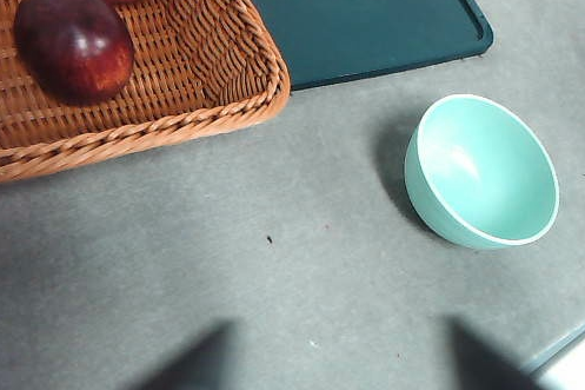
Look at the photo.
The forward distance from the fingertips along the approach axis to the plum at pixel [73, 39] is 7.4 in.
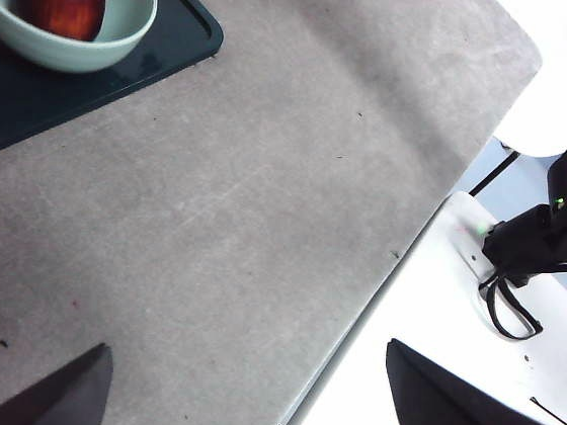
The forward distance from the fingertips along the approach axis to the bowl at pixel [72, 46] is 8.3 in.
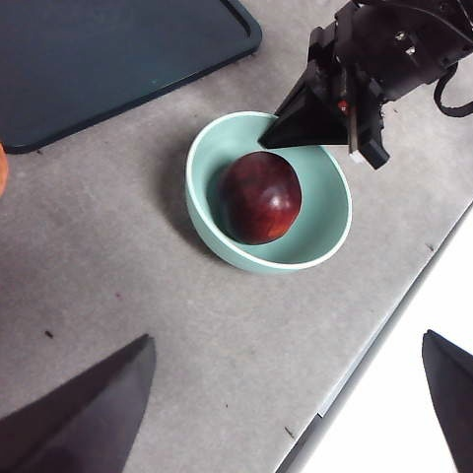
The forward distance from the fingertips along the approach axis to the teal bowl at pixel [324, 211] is 8.7 in.
